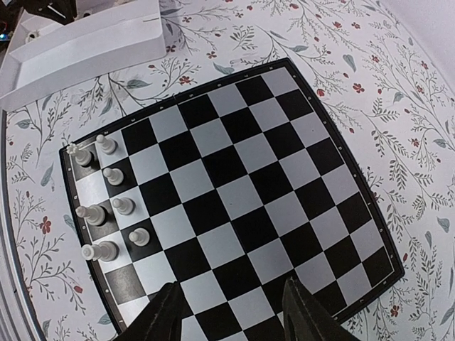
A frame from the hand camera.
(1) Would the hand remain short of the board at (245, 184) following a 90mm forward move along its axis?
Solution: yes
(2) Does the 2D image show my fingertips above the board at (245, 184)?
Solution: no
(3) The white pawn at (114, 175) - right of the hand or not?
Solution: no
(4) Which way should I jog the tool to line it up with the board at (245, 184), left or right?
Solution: right
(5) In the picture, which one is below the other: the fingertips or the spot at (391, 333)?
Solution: the spot at (391, 333)
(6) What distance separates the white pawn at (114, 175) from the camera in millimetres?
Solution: around 203mm
